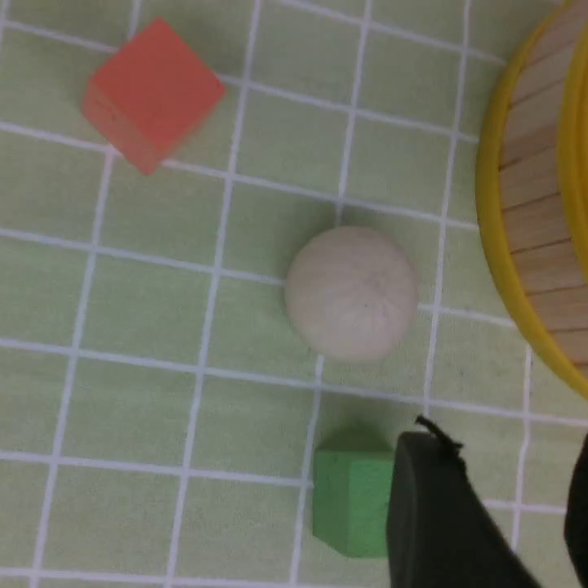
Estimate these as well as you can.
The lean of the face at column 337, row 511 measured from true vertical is 1°.
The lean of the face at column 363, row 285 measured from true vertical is 74°.
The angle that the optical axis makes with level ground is 68°.
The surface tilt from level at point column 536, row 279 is 88°.
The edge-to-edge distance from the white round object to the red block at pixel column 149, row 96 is 60 millimeters.
